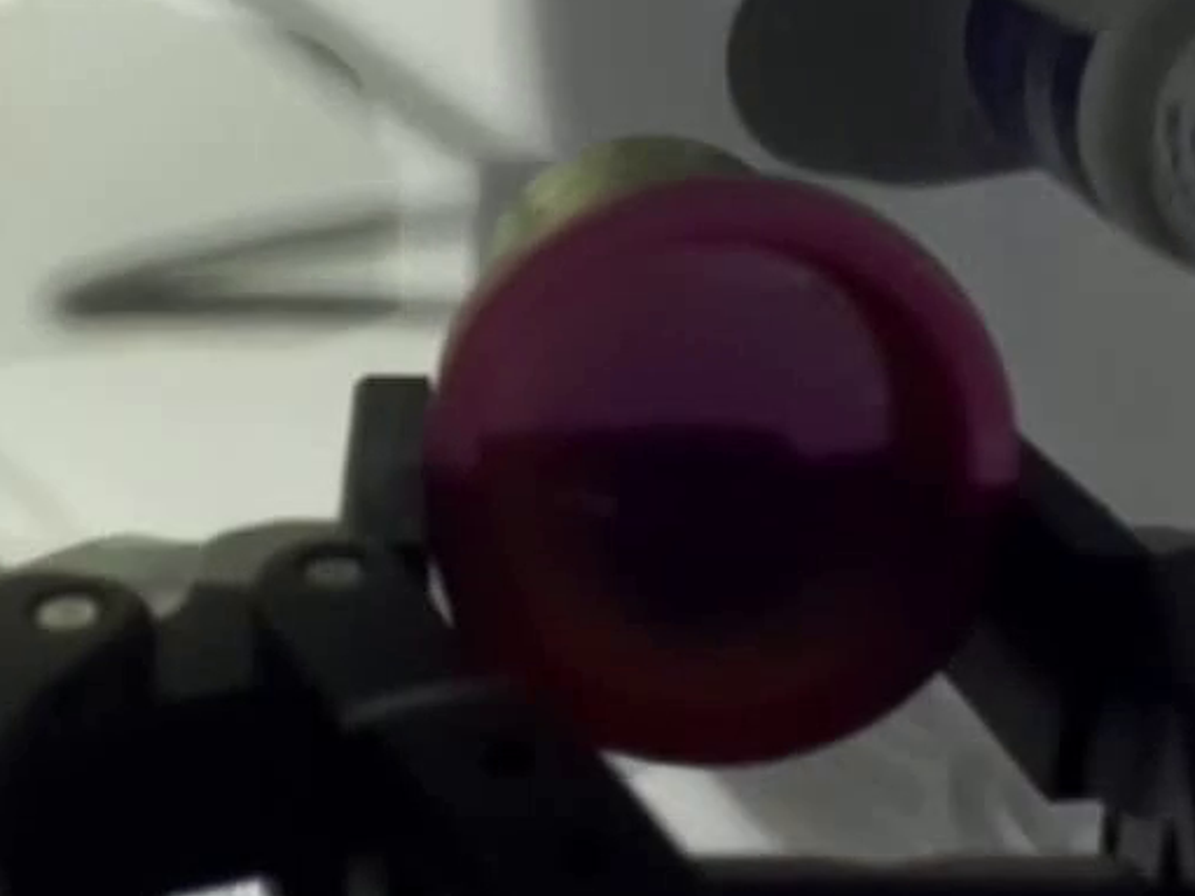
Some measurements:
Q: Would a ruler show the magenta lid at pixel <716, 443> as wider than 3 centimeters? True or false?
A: true
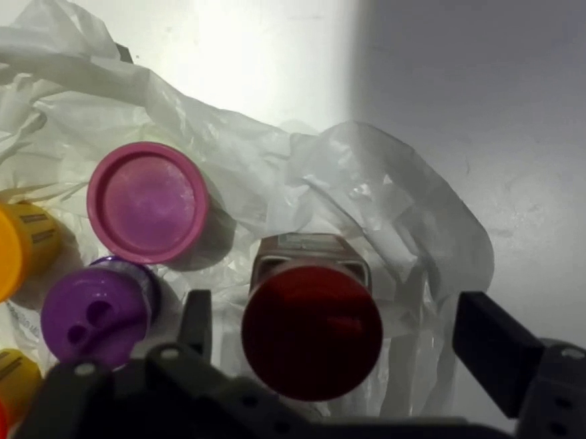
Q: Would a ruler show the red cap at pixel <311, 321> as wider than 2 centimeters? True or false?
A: true
